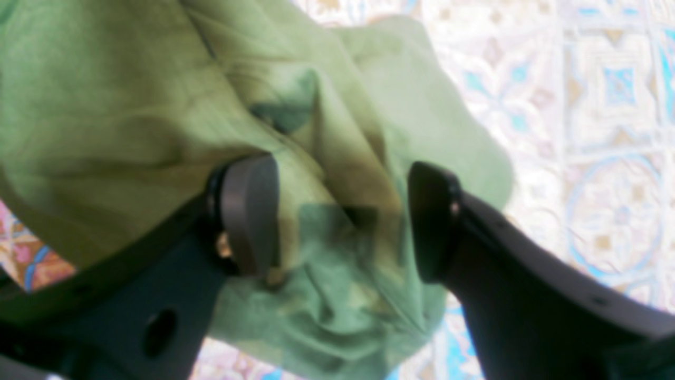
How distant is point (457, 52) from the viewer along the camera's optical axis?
18.3 centimetres

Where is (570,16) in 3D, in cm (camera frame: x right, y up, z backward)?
(15.1, 11.3, -18.5)

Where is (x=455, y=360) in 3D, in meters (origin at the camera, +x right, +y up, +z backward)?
(0.085, -0.122, -0.207)

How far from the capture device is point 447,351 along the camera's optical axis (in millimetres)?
206

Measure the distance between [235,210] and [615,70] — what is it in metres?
0.255

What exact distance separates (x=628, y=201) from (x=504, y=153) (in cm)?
10.2

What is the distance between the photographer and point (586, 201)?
199 millimetres

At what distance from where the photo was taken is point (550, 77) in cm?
18.8

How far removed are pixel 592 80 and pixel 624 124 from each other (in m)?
0.039

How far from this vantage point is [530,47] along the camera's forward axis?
0.185m

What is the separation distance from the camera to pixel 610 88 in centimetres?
19.1

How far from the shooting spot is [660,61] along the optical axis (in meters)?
0.192

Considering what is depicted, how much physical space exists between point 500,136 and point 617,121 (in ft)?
0.275

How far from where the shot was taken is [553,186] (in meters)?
0.197

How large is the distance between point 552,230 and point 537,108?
3.34 inches

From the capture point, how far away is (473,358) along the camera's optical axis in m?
0.207

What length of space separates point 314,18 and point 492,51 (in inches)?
4.51

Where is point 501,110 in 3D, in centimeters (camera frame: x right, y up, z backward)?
(10.7, 5.3, -18.9)
